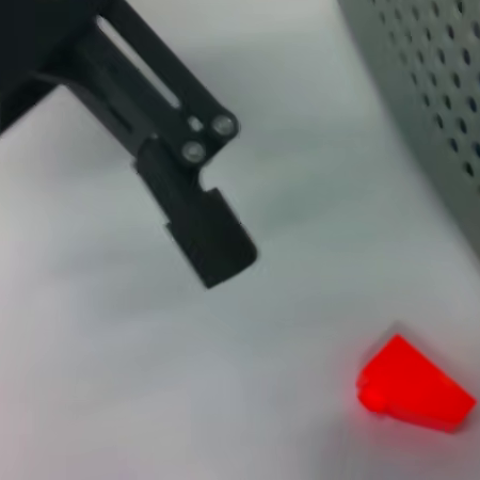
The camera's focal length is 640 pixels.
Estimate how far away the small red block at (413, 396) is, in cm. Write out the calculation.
Actual size ≈ 3.3 cm
Opposite edges: (370, 360), (454, 431)
Size in the image = √((454 − 370)² + (431 − 360)²) = 110 px
Depth = focal length × actual size / size in the image = 640 × 3.3 / 110 = 19.2 cm
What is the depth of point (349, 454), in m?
0.200
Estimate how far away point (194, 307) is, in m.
0.224
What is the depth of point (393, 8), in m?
0.222
